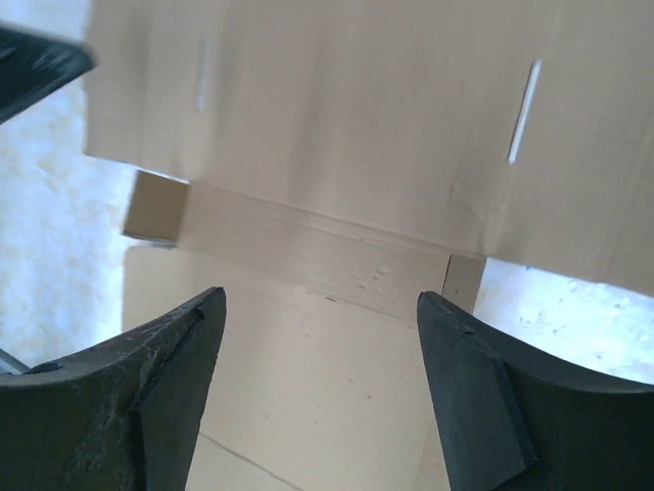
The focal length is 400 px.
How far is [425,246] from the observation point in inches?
10.78

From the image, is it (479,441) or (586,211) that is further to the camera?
(586,211)

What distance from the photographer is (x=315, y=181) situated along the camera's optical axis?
0.30 meters

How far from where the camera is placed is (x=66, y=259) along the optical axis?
1.483ft

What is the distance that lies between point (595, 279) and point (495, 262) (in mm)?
56

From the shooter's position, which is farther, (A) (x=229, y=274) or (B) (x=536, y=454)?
(A) (x=229, y=274)

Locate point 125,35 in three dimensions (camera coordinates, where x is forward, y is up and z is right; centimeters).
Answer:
(36.9, 19.9, -18.8)

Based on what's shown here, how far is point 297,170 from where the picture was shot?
30.9 centimetres

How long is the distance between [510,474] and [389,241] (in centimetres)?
21.3

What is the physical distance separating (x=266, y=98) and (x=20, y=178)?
1.166 ft

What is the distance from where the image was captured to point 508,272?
9.98 inches

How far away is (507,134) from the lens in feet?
0.80

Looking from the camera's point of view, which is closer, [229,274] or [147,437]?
[147,437]

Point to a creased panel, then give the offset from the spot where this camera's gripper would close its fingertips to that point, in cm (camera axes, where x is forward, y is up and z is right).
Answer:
(358,123), offset (13.5, 10.9, 2.6)

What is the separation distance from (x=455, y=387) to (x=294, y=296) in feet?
0.74

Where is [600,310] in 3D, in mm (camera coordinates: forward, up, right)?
(234, -36, 162)

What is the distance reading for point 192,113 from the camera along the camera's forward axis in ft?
1.14

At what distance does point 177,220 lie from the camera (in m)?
0.36
